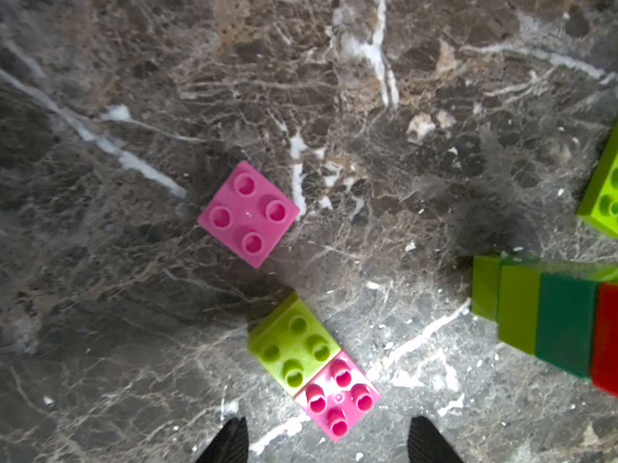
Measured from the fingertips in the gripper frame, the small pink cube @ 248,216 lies 0.032 meters to the left, 0.046 meters up and 0.060 meters forward.
